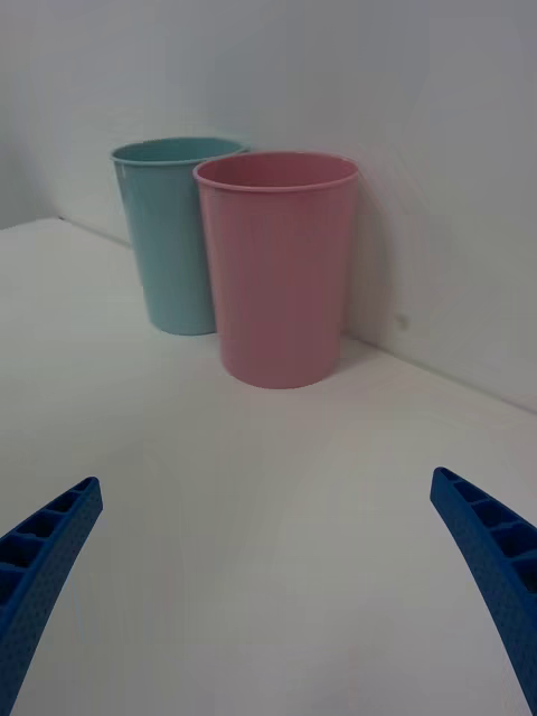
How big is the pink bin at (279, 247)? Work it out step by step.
True size ≈ 26.6 cm
Edge pixels: (276, 152), (276, 387)
Size in pixels = 387 - 152 = 235 px
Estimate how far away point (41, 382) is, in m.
0.518
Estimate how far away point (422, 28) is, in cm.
37.3
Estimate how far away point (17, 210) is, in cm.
115.5
